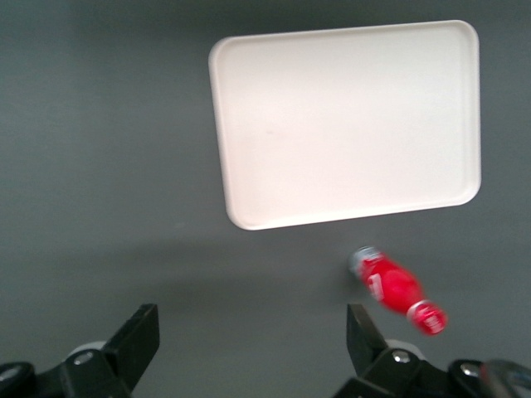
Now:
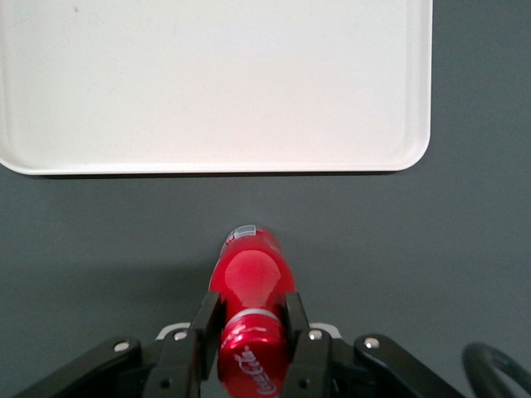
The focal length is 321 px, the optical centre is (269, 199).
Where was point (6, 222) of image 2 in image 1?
[240, 256]
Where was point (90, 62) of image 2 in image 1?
[279, 161]
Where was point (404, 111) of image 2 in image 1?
[462, 167]
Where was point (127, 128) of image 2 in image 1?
[301, 196]
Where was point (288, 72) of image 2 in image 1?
[391, 153]
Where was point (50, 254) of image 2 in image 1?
[263, 271]
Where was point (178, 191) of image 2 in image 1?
[331, 229]
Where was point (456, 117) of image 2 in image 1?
[495, 166]
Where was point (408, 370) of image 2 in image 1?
on the gripper
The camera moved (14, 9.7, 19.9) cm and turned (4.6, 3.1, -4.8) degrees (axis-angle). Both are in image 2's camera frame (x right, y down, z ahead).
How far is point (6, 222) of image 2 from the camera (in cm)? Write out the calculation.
In image 1: (240, 256)
Lens distortion: small
With the camera's turn undone = (240, 256) rotated by (-4.6, -3.1, 4.8) degrees = (216, 280)
Parallax in x = 216 - 6 = 210 px
Pixels from centre = 216 - 269 = -53 px
Depth = (focal length * move right - pixels from centre * move ahead) / parallax = (321 * 14 - (-53) * 19.9) / 210 = (4494 - (-1054.7)) / 210 = 5548.7 / 210 = 26.4 cm
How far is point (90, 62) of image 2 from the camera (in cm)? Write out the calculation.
In image 1: (279, 161)
Lens distortion: small
With the camera's turn undone = (279, 161) rotated by (-4.6, -3.1, 4.8) degrees = (264, 187)
Parallax in x = 264 - 90 = 174 px
Pixels from centre = 264 - 269 = -5 px
Depth = (focal length * move right - pixels from centre * move ahead) / parallax = (321 * 14 - (-5) * 19.9) / 174 = (4494 - (-99.5)) / 174 = 4593.5 / 174 = 26.4 cm
